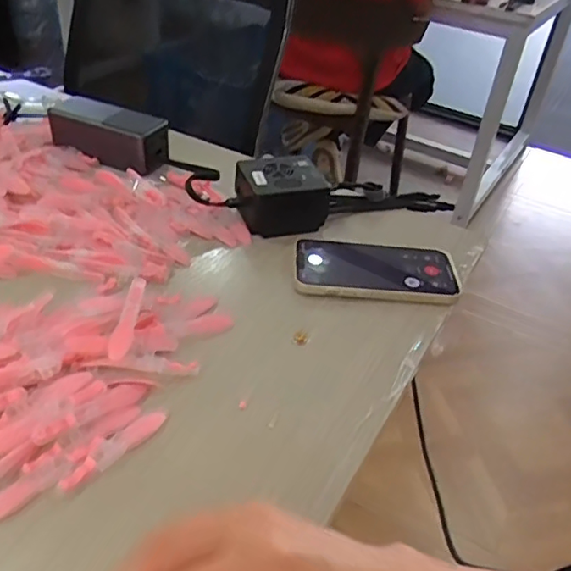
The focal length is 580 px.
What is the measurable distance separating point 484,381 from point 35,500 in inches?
50.09

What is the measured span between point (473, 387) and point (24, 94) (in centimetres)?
114.6

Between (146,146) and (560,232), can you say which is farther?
(560,232)

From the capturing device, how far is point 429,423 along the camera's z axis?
1292 mm

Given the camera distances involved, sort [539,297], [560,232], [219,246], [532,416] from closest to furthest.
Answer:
[219,246]
[532,416]
[539,297]
[560,232]

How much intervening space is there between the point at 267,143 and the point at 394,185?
484 millimetres

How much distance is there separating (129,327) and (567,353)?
4.587ft

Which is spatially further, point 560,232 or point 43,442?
point 560,232

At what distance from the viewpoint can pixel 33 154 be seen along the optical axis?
583mm

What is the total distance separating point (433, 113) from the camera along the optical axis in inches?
105.09

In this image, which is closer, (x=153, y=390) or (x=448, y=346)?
(x=153, y=390)

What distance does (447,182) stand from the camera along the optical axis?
2.256 meters

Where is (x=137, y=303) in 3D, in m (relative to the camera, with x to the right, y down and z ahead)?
(-0.110, 0.014, 0.433)

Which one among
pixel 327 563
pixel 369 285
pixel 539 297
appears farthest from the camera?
pixel 539 297

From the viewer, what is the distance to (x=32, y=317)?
1.403ft

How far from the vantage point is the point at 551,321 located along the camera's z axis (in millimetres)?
1656

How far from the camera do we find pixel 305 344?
1.476ft

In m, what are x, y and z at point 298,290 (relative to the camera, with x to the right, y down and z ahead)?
(0.011, 0.004, 0.485)

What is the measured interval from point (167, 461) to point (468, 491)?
1008 mm

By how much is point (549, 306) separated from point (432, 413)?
700mm

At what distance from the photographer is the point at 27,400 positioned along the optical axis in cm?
37.0

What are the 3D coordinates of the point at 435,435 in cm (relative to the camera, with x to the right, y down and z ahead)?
(33.2, 33.0, 128.8)

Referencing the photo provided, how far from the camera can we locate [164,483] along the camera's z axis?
35.7 centimetres
